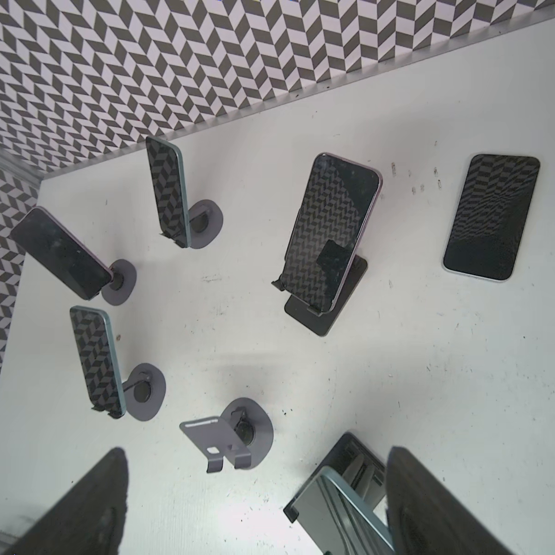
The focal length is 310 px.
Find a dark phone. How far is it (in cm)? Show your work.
Pixel: (342, 189)
Opposite edges: (295, 222), (356, 245)
Span in the image = √((356 − 295)² + (245 − 222)²) = 65 px
Physical span ≈ 6.8 cm
Distance = focal length × physical span / span in the image = 310 × 6.8 / 65 = 32.4 cm
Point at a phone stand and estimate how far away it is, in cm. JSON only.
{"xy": [234, 436], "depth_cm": 35.3}
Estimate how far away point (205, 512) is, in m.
0.428
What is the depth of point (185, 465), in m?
0.455
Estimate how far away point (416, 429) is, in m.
0.356
